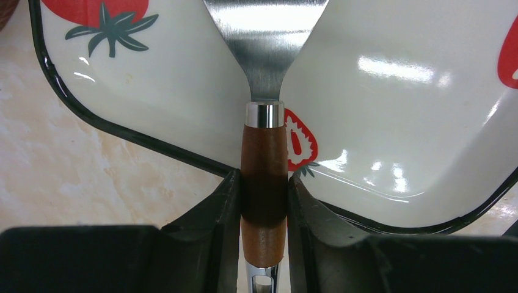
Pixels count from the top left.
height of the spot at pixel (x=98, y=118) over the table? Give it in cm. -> 1.5
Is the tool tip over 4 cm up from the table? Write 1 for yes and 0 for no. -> 0
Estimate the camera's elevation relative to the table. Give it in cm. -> 14.7
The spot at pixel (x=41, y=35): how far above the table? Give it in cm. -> 1.7
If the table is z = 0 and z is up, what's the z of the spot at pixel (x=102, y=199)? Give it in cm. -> 0.0
